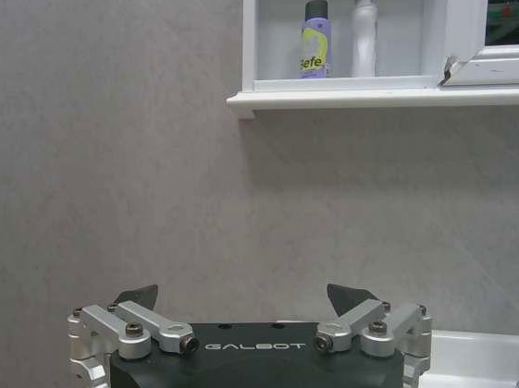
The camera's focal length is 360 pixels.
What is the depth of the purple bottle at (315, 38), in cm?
54.5
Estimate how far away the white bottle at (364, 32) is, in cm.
54.0
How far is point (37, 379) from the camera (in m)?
0.768
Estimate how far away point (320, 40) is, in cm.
53.7
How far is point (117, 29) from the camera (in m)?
0.675
